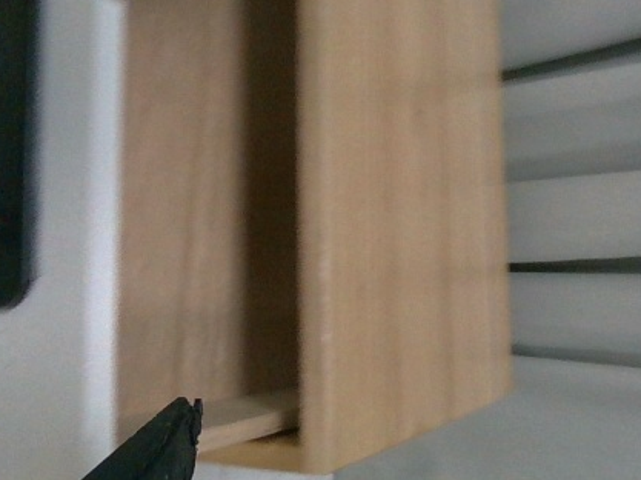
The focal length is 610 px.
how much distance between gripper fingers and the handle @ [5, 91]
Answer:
15.2cm.
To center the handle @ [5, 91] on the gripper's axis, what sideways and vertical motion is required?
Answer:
Left 11.3cm, up 2.6cm.
